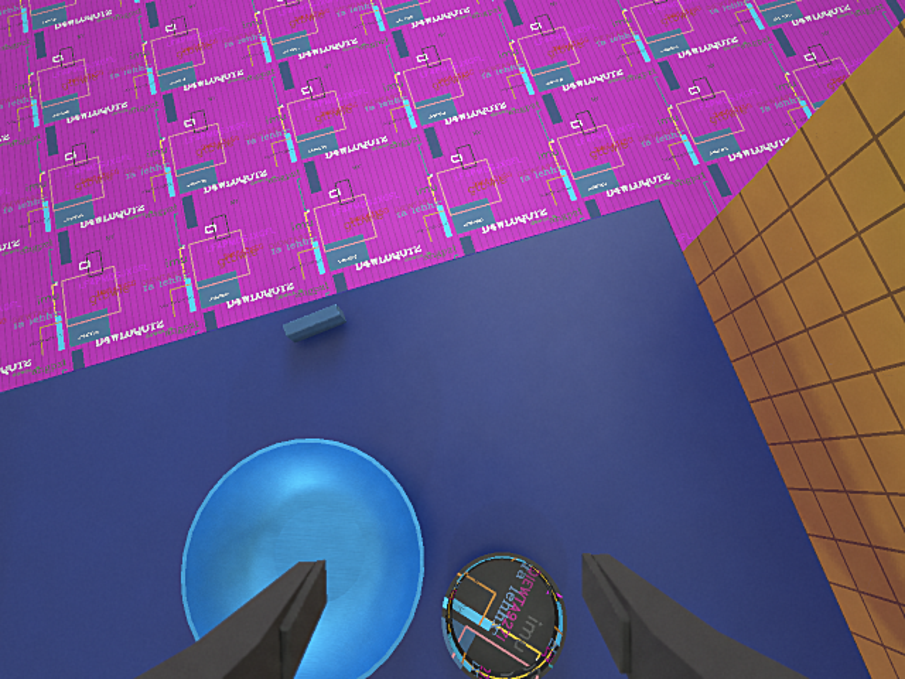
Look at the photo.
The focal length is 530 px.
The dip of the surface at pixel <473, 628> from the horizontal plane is 0 degrees.
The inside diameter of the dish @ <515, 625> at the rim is 4 inches.
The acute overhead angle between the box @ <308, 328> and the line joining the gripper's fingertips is 21 degrees.
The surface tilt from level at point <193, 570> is 66 degrees.
